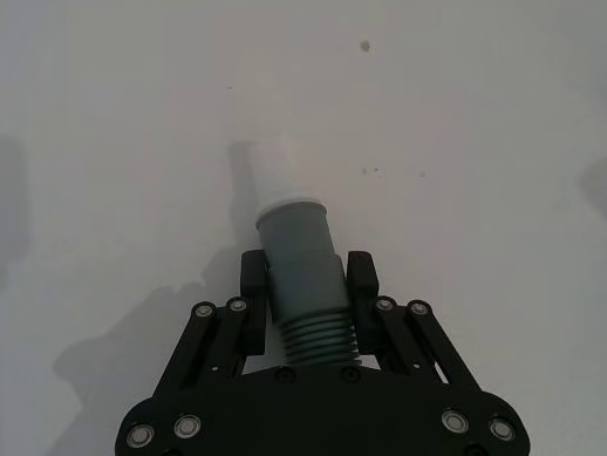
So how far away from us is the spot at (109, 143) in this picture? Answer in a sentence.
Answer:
Its depth is about 0.18 meters.
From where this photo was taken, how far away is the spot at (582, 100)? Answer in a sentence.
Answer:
I'd estimate 0.26 meters.
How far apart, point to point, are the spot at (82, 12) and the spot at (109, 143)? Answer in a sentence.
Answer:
I get 0.07 meters.
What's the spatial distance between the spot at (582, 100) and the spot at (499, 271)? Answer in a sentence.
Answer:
They're about 0.13 meters apart.
